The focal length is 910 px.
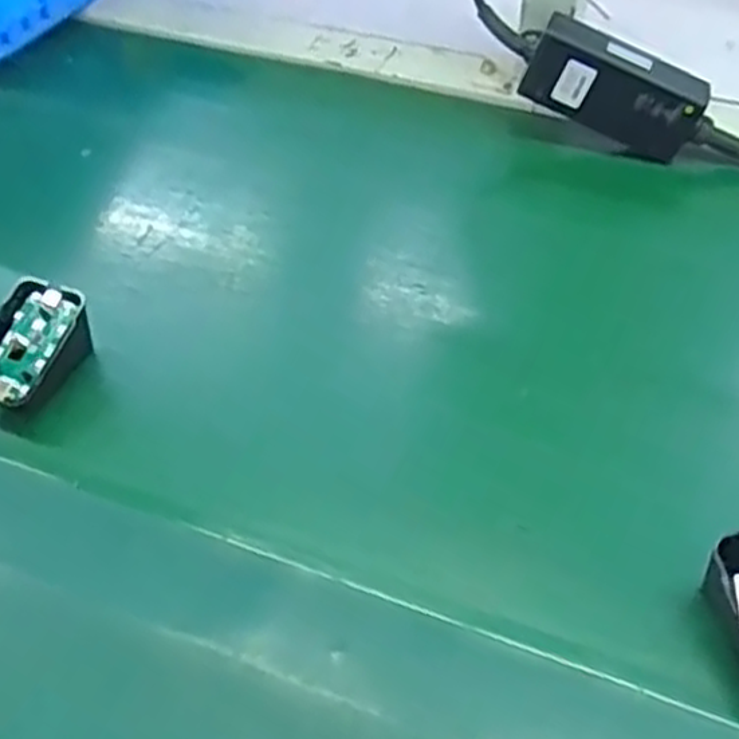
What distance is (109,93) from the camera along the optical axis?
0.801 metres

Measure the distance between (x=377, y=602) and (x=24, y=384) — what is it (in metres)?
0.222

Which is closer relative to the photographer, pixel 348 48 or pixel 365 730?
pixel 365 730

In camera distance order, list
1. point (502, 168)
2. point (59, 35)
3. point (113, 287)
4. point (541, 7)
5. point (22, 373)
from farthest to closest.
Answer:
point (59, 35) > point (502, 168) > point (541, 7) > point (113, 287) > point (22, 373)

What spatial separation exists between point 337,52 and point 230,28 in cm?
11.7

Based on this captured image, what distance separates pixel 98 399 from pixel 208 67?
0.404 m

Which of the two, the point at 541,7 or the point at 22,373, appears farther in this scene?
the point at 541,7

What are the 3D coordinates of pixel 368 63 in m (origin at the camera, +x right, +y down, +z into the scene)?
(-0.001, -0.237, 0.719)

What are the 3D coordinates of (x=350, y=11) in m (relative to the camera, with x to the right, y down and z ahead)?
(-0.016, -0.305, 0.790)

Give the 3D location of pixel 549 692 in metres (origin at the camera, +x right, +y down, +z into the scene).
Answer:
(0.072, 0.130, 0.361)

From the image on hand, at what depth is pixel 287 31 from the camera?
2.515 ft

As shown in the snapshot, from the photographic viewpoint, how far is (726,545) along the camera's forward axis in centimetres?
37.7

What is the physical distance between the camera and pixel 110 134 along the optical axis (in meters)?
0.807

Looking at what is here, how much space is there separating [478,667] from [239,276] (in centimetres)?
29.0

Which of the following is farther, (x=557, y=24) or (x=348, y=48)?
(x=348, y=48)

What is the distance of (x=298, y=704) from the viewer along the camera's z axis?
366 millimetres

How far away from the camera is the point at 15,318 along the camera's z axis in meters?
0.495

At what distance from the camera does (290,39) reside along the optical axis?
2.477 ft

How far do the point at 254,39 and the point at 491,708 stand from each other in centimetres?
59.6

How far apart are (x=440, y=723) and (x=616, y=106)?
1.392 ft

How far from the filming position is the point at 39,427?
1.599 ft

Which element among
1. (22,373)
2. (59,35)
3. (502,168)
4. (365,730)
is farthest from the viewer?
(59,35)

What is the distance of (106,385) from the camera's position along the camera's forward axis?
19.99 inches
